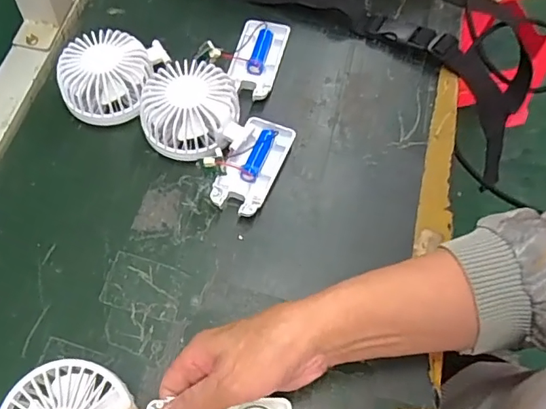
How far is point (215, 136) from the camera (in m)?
0.40
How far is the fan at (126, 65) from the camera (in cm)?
45.9
